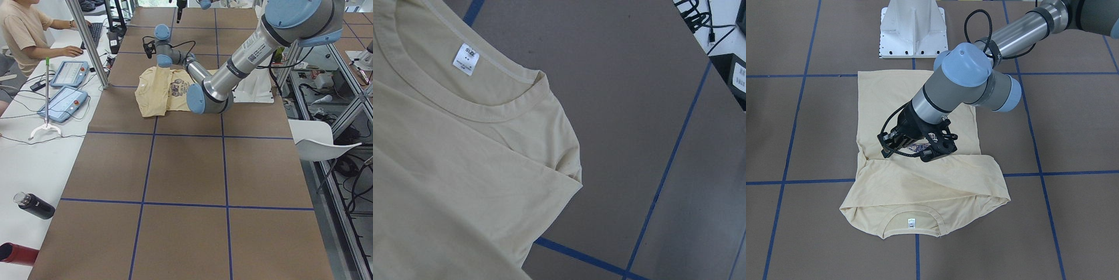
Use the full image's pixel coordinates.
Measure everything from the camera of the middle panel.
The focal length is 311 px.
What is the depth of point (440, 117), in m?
0.295
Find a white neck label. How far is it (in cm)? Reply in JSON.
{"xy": [466, 58], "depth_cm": 30.3}
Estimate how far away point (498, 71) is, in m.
0.326
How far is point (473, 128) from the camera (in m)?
0.317
